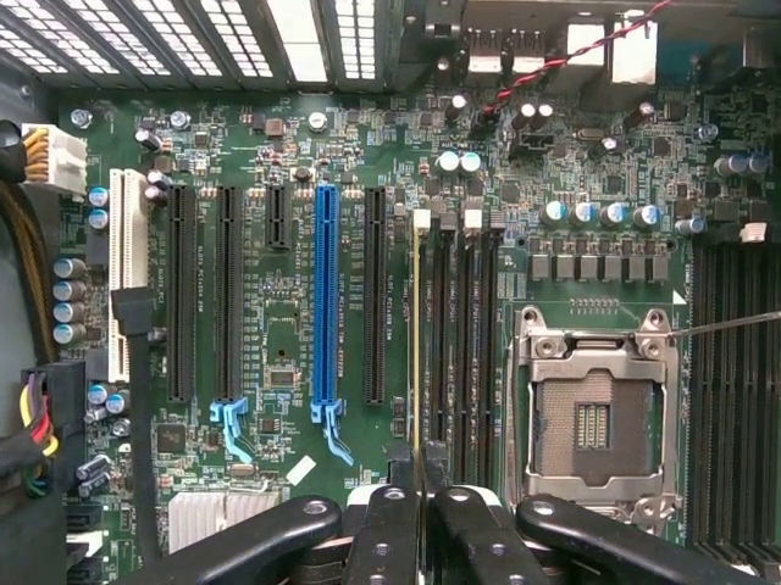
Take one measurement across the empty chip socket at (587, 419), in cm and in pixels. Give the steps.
Real span ≈ 6.7 cm
Opposite edges: (528, 419), (678, 420)
Apparent span = √((678 - 528)² + (420 - 419)²) = 150 px
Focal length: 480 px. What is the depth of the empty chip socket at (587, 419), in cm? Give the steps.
Depth = focal length · real span / apparent span = 480 · 6.7 / 150 = 21.4 cm
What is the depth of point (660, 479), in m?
0.205
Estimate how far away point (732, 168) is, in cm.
20.2
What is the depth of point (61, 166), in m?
0.186
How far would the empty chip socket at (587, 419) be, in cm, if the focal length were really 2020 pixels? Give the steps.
Depth = focal length · real span / apparent span = 2020 · 6.7 / 150 = 90.2 cm
